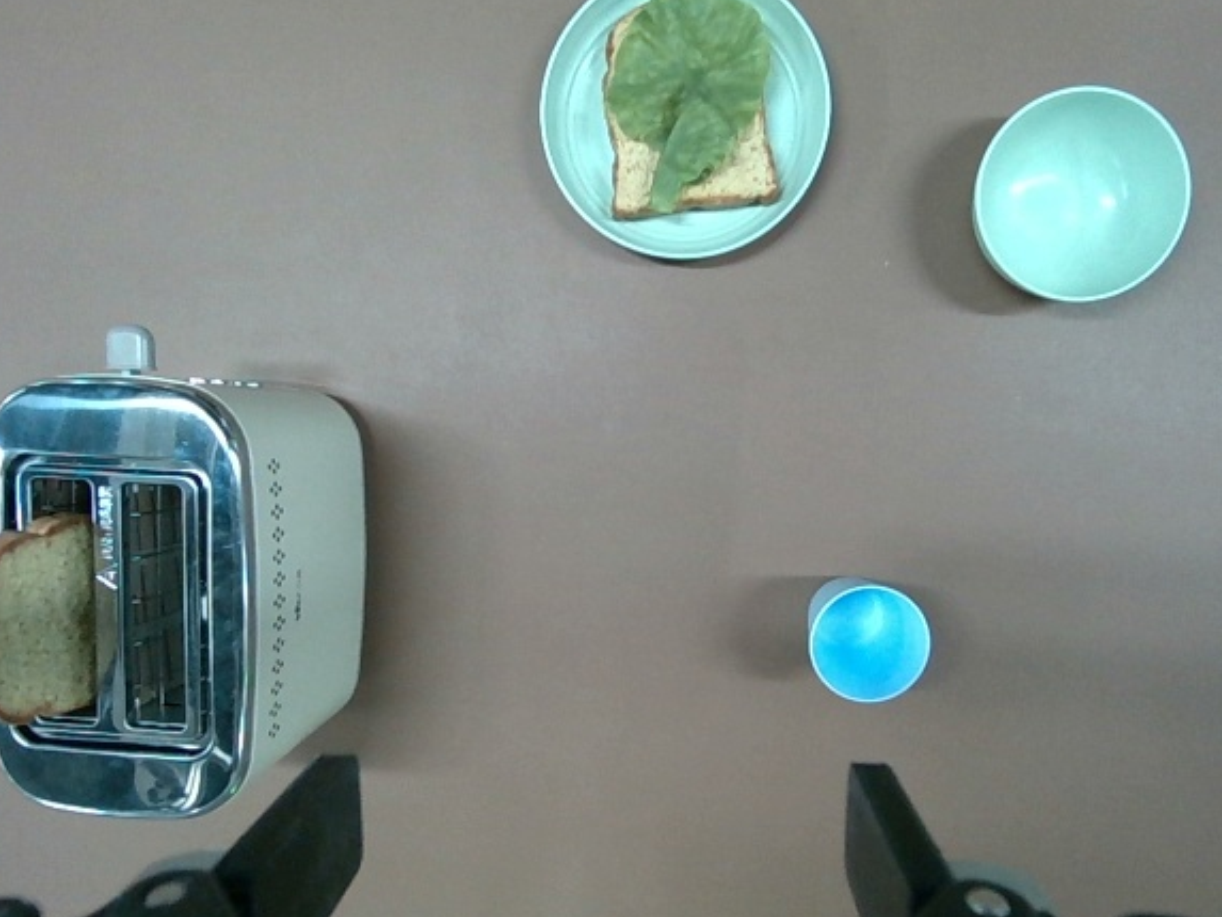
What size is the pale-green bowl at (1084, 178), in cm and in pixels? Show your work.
Actual size ≈ 13.5 cm
Edges: (1048, 296), (1117, 90)
Apparent size = √((1117 − 1048)² + (296 − 90)²) = 217 px
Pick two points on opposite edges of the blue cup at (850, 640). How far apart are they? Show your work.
Actual size ≈ 8.0 cm
Edges: (809, 640), (928, 640)
Apparent size = 928 − 809 = 119 px
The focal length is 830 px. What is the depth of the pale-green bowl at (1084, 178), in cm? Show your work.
Depth = focal length × actual size ÷ apparent size = 830 × 13.5 ÷ 217 = 51.6 cm
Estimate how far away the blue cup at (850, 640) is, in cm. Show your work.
Depth = focal length × actual size ÷ apparent size = 830 × 8.0 ÷ 119 = 55.8 cm
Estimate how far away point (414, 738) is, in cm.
64.2
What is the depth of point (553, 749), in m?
0.64
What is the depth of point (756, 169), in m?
0.57
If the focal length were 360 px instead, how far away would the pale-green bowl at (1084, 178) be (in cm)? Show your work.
Depth = focal length × actual size ÷ apparent size = 360 × 13.5 ÷ 217 = 22.4 cm
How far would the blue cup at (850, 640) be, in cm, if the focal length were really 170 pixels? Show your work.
Depth = focal length × actual size ÷ apparent size = 170 × 8.0 ÷ 119 = 11.4 cm
